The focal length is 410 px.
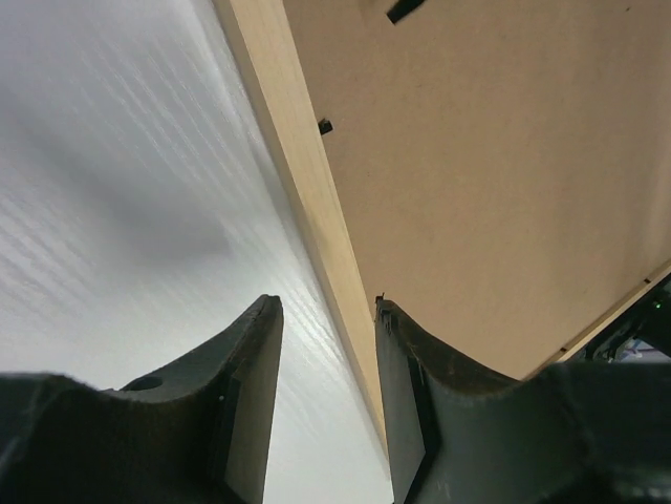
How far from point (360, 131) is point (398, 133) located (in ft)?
0.066

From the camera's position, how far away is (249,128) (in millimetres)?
140

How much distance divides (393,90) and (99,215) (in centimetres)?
11.4

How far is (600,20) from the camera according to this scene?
20.2 cm

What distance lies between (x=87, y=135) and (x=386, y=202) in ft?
0.387

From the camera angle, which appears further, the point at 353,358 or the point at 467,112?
the point at 353,358

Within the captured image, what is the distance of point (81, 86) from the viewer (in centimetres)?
11.1

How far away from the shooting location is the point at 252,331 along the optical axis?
105 millimetres

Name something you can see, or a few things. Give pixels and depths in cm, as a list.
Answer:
- light-wood rail [304, 179]: 15.1 cm

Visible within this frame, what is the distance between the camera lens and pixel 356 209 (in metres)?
0.180

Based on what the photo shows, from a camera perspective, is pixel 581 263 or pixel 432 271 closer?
pixel 432 271

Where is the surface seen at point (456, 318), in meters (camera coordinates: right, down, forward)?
(0.079, 0.042, 0.271)

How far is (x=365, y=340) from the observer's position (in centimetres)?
22.1

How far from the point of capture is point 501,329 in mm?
313

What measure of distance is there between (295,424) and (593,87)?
0.838 feet

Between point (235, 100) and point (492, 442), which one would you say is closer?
point (492, 442)

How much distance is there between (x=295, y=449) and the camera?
9.99 inches

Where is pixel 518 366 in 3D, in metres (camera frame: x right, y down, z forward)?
(0.164, 0.102, 0.369)
